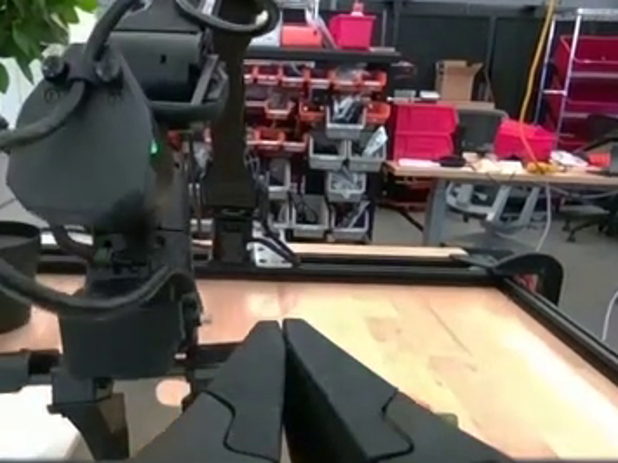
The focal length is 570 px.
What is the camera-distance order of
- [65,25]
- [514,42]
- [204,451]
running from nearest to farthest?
1. [204,451]
2. [65,25]
3. [514,42]

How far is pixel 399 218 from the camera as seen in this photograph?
4016mm

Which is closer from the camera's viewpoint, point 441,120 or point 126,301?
point 126,301

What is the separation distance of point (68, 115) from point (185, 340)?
0.132 metres

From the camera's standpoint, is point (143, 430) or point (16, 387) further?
point (143, 430)

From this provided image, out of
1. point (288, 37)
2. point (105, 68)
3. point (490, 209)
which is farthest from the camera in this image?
point (490, 209)

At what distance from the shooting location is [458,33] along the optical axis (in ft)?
16.328

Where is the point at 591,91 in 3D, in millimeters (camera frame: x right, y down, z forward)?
(2113, -1063, 4655)

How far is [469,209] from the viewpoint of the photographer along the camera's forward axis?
390.8 centimetres

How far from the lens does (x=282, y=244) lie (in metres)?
0.853

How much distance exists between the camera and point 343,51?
2.545 meters

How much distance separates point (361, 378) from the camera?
78 millimetres

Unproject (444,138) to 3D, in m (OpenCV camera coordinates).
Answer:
(0.650, -0.455, 2.900)

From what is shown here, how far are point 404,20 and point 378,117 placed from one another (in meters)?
2.660

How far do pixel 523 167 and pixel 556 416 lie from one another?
2.503m

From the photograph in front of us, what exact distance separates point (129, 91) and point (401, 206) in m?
3.895

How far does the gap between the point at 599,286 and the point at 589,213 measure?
114.3 cm

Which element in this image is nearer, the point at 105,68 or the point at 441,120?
the point at 105,68

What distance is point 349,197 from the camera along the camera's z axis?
8.750ft

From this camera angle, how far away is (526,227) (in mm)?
4171

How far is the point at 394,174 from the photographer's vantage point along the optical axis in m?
2.669

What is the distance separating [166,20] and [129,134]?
11.0 cm

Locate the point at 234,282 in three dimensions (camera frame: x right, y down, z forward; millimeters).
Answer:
(-106, 72, 777)
